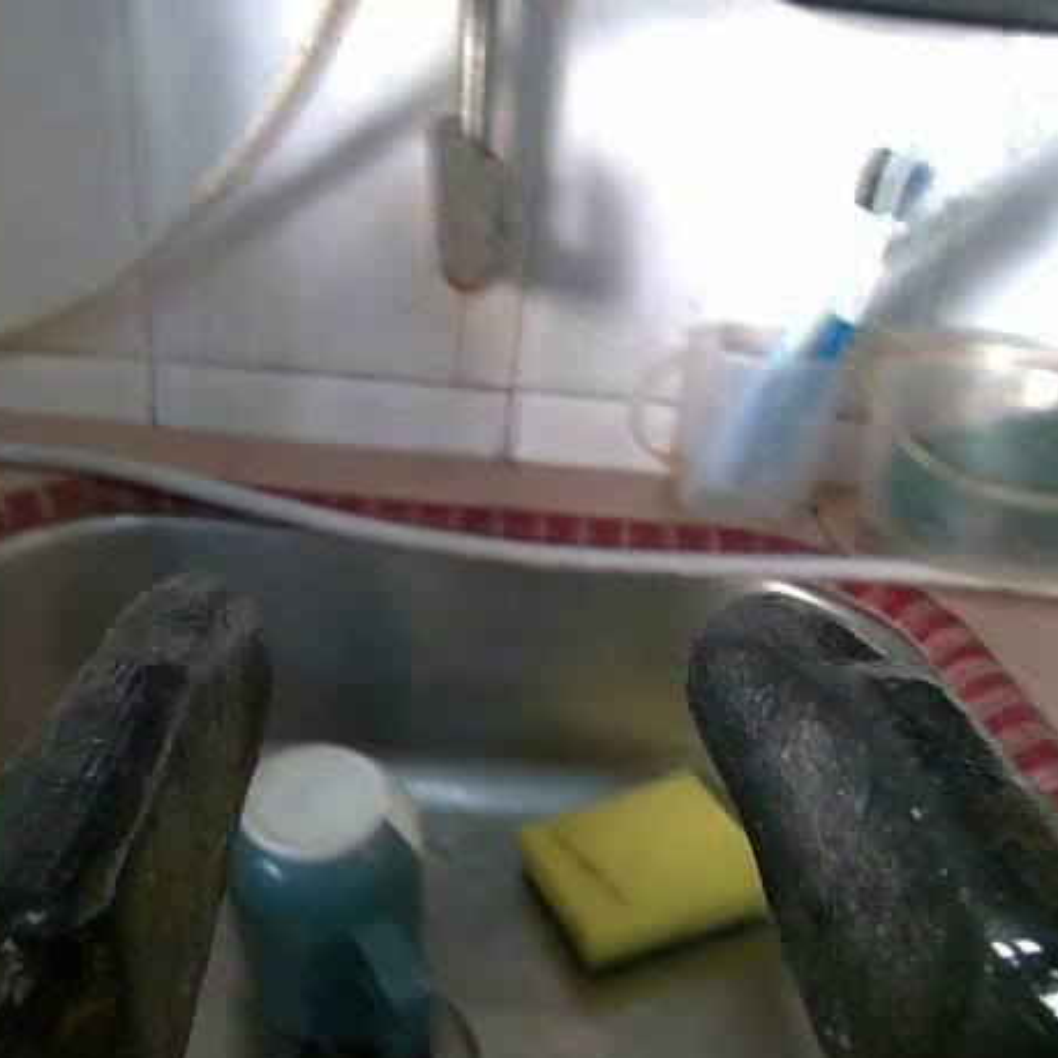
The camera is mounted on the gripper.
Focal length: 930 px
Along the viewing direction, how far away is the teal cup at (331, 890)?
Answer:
32.2 cm
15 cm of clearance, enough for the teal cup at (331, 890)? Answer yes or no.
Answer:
yes
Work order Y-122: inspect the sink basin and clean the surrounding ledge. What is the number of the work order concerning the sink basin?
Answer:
The work order number is Y-122.
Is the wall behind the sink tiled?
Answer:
Yes, it is tiled.
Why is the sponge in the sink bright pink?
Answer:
The sponge is in fact yellow, not pink.
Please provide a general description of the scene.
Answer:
The view looks into a metal sink between two dark gripper fingers, with an overturned mug and a sponge lying in the basin. Behind the sink, a ledge against a white tiled wall holds a clear cup with a brush in it and another clear container. A pale hose or cord runs along the back edge of the sink.
